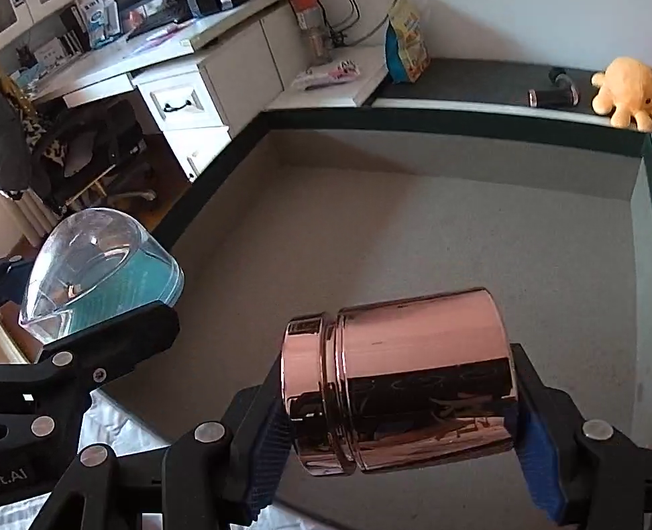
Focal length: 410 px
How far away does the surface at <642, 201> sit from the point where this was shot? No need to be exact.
About 18 centimeters.
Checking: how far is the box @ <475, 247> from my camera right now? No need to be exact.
Maybe 23 centimeters.
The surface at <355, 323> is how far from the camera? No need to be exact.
Roughly 10 centimeters from the viewpoint.
